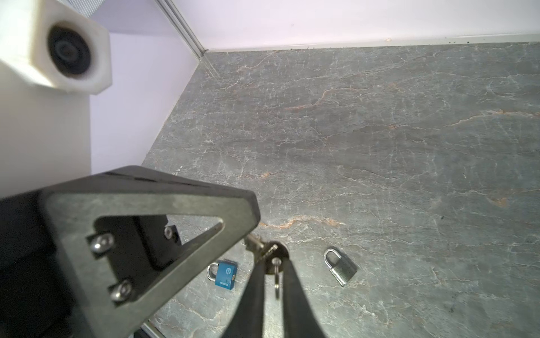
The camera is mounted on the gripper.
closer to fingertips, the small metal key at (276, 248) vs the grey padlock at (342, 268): the small metal key
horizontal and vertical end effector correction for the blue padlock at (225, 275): 0.086 m to the left, 0.249 m down
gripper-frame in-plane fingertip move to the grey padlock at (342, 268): 0.113 m to the right, 0.189 m down
